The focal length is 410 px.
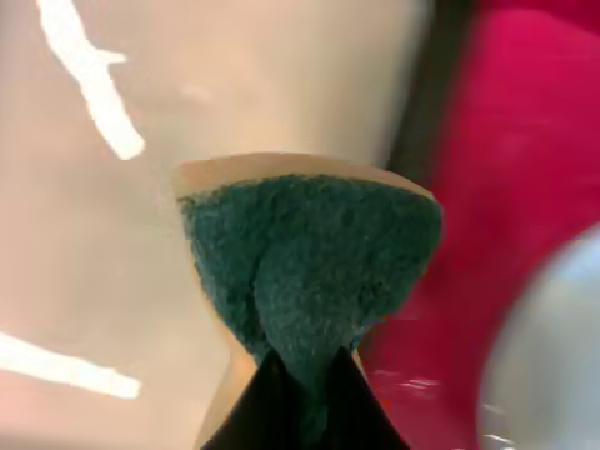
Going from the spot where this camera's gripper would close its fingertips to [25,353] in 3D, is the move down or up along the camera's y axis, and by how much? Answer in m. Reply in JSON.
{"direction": "down", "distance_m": 0.022}

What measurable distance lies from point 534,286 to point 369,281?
14.0 centimetres

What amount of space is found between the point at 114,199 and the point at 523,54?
0.612 ft

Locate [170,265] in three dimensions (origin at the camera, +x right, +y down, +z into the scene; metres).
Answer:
(-0.056, 0.017, 0.176)

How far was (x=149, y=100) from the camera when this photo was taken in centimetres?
16.5

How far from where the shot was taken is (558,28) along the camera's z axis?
173 mm

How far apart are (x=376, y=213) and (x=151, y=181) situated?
112 millimetres

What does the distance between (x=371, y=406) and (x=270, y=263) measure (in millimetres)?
36

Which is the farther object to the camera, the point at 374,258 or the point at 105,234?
the point at 105,234

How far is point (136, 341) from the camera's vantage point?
7.10 inches

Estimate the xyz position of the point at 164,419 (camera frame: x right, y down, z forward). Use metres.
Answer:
(-0.062, 0.089, 0.187)

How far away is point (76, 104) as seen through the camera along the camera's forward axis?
0.16 metres

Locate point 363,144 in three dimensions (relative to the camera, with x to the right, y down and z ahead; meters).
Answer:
(0.027, -0.034, 0.173)

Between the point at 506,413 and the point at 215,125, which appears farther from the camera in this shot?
the point at 506,413

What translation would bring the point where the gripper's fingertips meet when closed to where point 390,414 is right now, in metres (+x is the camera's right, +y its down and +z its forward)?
(0.043, 0.059, 0.101)

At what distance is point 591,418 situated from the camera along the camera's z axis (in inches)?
8.08

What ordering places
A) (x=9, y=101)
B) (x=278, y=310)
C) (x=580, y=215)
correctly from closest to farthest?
1. (x=278, y=310)
2. (x=9, y=101)
3. (x=580, y=215)

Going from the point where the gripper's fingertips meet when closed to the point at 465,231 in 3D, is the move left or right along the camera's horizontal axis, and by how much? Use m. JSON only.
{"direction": "right", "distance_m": 0.075}

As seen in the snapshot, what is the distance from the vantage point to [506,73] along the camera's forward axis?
175 millimetres

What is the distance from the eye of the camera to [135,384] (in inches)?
7.22

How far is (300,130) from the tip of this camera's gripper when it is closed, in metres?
0.10

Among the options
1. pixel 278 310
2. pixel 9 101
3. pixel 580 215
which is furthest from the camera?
pixel 580 215

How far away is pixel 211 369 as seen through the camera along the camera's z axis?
185 mm

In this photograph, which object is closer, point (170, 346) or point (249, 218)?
point (249, 218)

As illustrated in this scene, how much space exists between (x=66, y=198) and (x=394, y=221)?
0.458 feet

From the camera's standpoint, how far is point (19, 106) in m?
0.16

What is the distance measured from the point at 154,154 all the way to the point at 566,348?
0.711ft
